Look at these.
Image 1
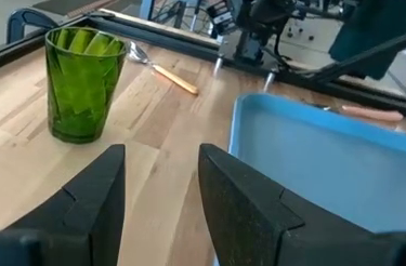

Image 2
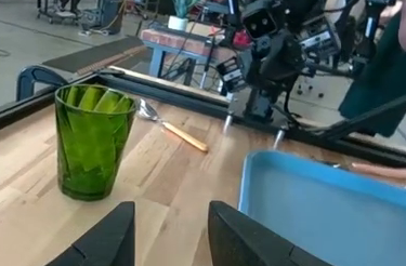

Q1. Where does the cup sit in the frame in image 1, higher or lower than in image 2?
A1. higher

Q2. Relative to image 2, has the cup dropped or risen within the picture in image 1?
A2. risen

